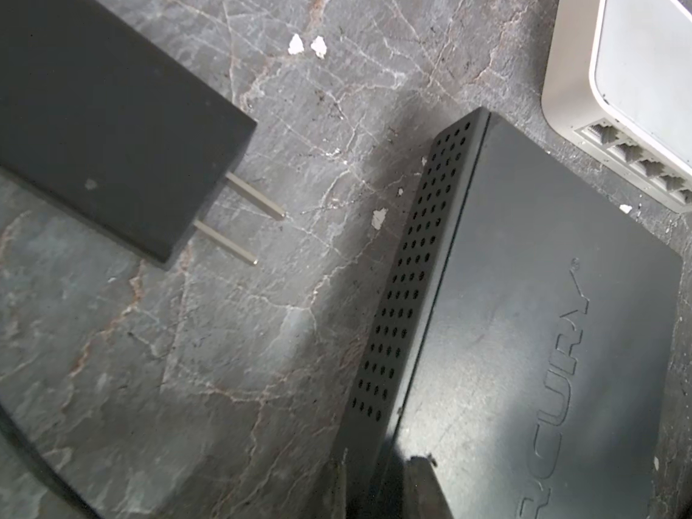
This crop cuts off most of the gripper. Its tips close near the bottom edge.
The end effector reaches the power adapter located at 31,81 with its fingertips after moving 2.3 in left, 3.2 in up and 0.6 in forward.
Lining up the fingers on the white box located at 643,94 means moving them 4.2 in right and 2.7 in up.
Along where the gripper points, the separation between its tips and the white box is 4.1 in.
